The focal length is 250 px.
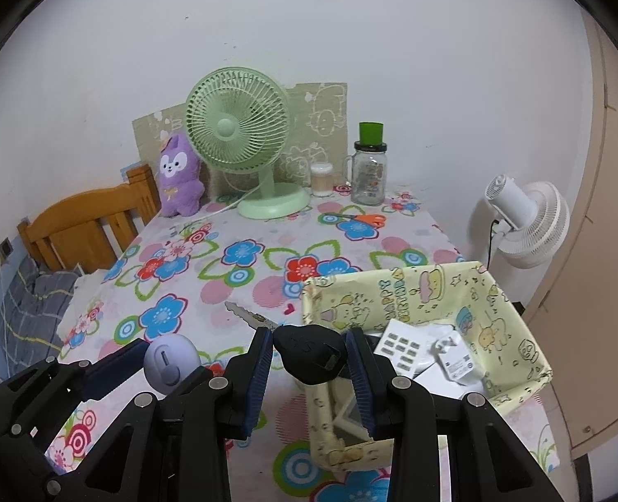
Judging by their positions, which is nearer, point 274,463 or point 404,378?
point 404,378

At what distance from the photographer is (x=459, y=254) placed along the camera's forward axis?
40.3cm

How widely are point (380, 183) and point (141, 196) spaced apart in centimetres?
65.6

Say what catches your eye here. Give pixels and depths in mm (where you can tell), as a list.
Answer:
- purple plush (179,178): 549 mm
- green fan (245,142): 407 mm
- wooden headboard (88,228)
- white fan (524,219): 513 mm
- glass jar (368,174)

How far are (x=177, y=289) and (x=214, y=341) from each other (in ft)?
0.447

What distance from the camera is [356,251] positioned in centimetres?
42.2

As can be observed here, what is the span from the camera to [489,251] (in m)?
0.614

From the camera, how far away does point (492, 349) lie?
0.190 metres

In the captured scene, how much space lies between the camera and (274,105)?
1.228 feet

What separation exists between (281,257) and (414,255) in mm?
226

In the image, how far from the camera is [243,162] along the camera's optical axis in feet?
1.461

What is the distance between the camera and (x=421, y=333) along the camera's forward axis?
221mm

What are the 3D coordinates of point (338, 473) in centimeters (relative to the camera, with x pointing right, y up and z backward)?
(2.6, -19.4, -15.7)

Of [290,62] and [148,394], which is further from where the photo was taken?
[290,62]

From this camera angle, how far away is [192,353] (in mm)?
128

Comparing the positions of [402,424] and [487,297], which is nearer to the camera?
[402,424]

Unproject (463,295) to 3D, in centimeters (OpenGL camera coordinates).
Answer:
(17.7, -4.7, -24.7)

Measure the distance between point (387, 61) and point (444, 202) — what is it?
0.456m
